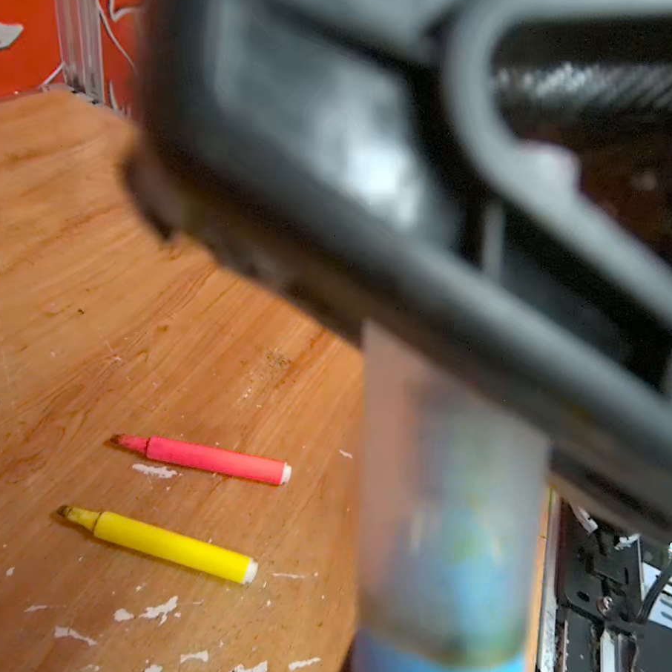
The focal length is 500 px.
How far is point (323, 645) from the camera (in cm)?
30.8
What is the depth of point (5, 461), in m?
0.318
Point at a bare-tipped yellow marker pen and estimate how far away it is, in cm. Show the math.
Location: (120, 530)
Edges: (58, 510), (256, 574)
Apparent span = √((256 − 58)² + (574 − 510)²) = 208 px
True span ≈ 12.4 cm
Depth = focal length × true span / apparent span = 500 × 12.4 / 208 = 29.8 cm
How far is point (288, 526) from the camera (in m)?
0.351
